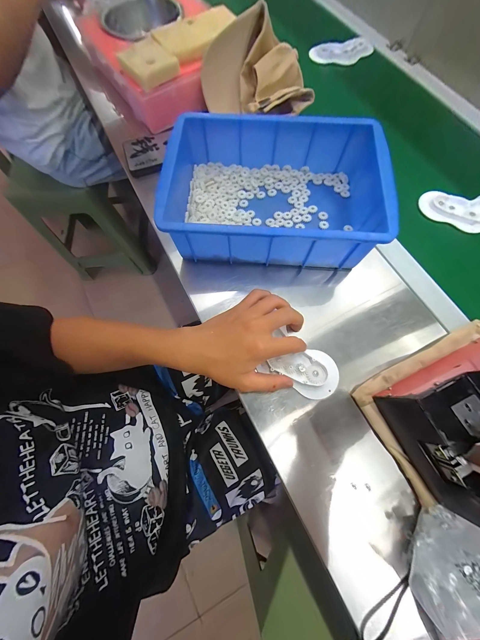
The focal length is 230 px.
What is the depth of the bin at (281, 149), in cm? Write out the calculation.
Edge pixels: (155, 192), (398, 200)
Real size ≈ 36.0 cm
Size in pixels = √((398 - 155)² + (200 - 192)²) = 243 px
Distance from the camera = focal length × real size / size in pixels = 230 × 36.0 / 243 = 34.1 cm
